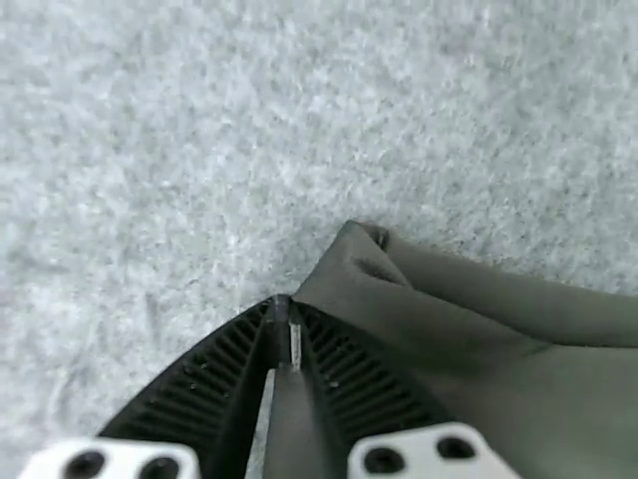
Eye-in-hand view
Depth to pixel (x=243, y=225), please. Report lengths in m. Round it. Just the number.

0.12

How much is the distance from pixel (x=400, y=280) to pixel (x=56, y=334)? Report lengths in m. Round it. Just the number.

0.09

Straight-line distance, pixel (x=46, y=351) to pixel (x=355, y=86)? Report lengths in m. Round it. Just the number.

0.10

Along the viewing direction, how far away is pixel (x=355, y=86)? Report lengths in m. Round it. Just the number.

0.11

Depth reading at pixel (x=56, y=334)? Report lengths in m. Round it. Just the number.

0.12

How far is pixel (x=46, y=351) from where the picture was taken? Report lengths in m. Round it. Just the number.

0.12

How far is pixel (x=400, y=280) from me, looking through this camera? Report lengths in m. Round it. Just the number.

0.12

